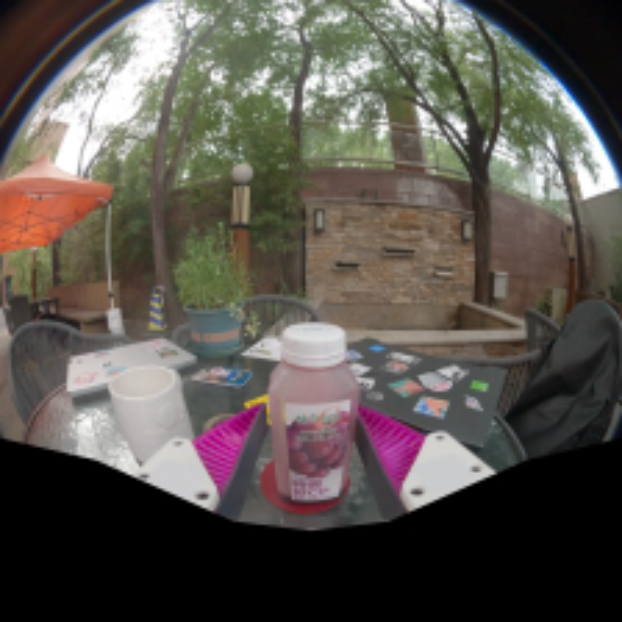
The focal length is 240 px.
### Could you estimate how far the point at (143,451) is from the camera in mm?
170 millimetres

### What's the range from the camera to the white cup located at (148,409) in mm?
174 millimetres

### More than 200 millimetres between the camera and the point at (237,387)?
yes

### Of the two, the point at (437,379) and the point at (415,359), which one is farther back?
the point at (415,359)

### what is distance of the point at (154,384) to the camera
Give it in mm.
232 millimetres

